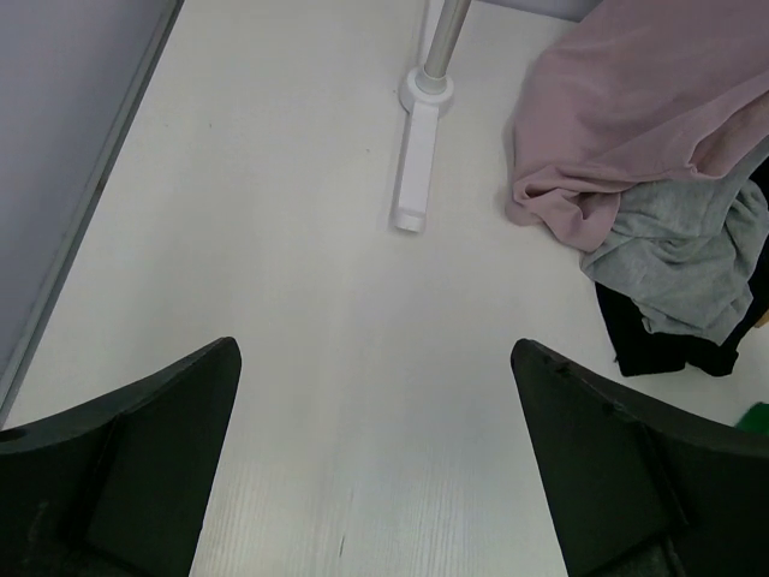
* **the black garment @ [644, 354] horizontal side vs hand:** right
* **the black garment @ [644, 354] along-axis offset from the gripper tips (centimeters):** 17
